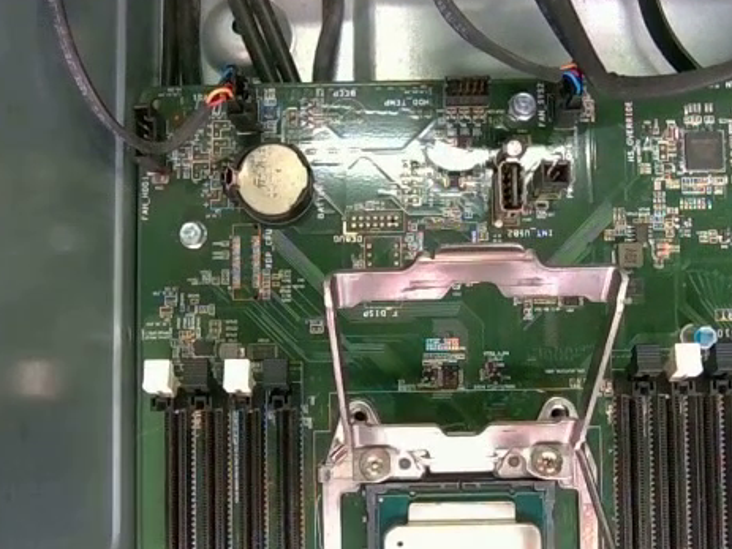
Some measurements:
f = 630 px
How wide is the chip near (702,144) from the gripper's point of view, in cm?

1.2 cm

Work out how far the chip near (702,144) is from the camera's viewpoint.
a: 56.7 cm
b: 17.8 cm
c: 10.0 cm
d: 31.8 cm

b

